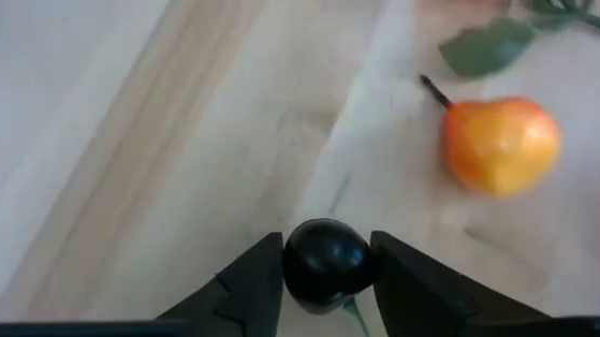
- In this image, is the small dark round fruit narrower than 5 centimetres?
(A) No
(B) Yes
- B
